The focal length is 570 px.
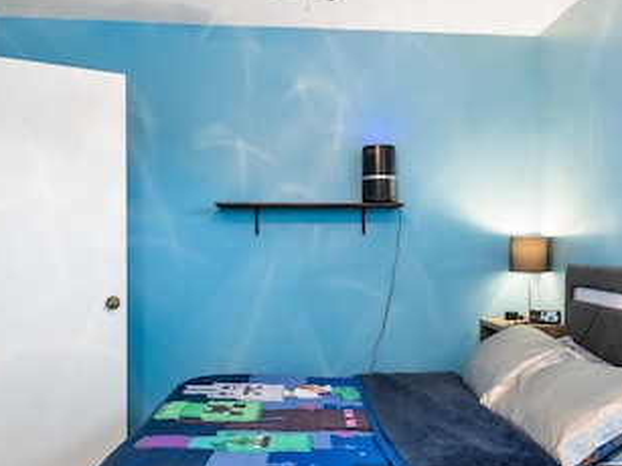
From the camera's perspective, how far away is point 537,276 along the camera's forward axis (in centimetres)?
342

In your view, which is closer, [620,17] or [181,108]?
[620,17]

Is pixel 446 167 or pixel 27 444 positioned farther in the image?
pixel 446 167

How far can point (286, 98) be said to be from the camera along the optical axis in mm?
3468

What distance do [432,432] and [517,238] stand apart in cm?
166

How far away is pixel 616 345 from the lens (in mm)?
2343

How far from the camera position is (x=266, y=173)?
3464 mm

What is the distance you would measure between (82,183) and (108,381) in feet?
3.45

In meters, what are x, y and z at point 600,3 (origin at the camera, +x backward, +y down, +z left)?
(-2.73, -1.15, -1.45)

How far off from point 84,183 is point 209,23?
47.3 inches

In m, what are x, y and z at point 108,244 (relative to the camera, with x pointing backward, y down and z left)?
(-3.13, 0.06, 1.06)

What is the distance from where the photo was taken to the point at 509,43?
3.47 metres

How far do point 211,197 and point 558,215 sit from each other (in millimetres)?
2047

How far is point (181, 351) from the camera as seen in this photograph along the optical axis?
344 centimetres

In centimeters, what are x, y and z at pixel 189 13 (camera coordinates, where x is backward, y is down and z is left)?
(-332, -125, 67)

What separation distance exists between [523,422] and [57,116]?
2.63 meters

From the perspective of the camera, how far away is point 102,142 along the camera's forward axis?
10.2 feet

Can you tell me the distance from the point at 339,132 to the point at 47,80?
1.57 m

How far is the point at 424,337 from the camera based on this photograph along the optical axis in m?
3.44

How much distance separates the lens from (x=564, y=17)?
311 cm

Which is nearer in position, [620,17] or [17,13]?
[620,17]
